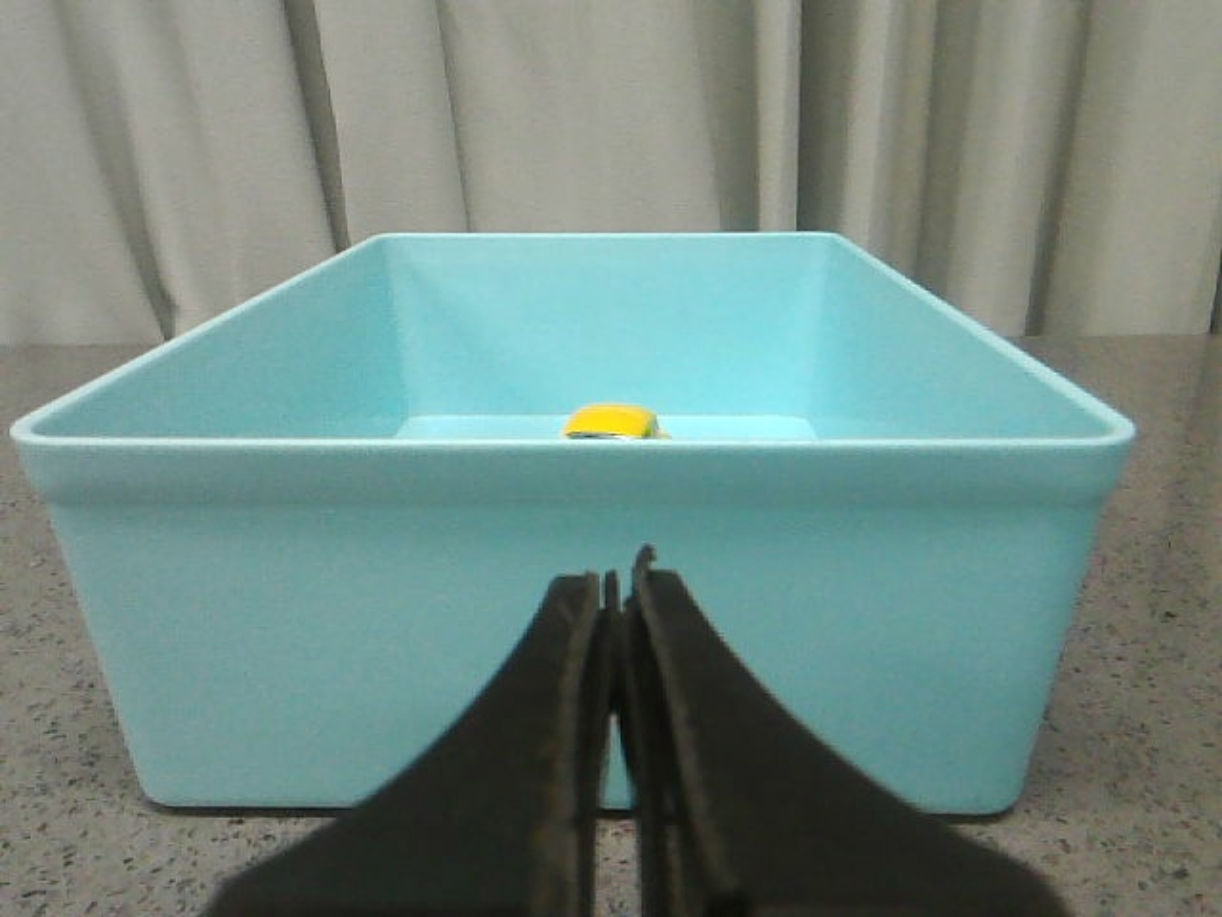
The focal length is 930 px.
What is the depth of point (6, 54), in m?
0.620
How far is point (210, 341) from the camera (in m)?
0.286
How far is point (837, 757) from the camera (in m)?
0.074
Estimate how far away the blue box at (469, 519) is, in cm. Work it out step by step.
Real size ≈ 21.8 cm
Endpoints: (51, 516), (1094, 524)
Size in pixels = √((1094 − 51)² + (524 − 516)²) = 1043 px
Distance = focal length × real size / size in pixels = 930 × 21.8 / 1043 = 19.4 cm
